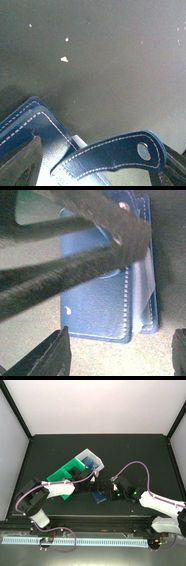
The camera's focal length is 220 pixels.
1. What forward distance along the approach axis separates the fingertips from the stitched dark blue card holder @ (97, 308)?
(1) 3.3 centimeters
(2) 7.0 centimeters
(1) 3.3 centimeters
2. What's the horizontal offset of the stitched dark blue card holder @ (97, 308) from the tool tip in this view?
left 1.3 centimeters
